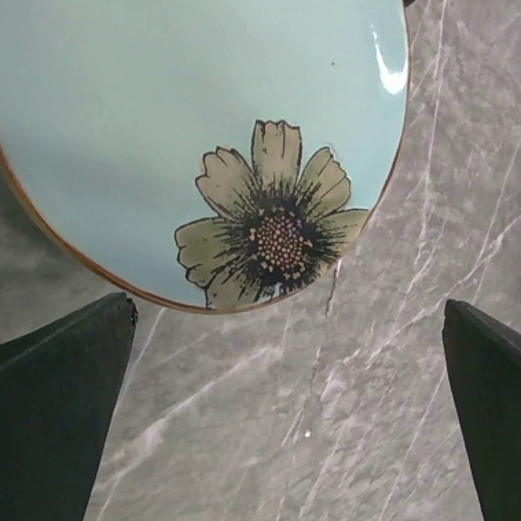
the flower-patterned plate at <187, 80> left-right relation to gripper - Left.
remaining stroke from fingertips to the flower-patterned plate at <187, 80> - 9.5 centimetres.
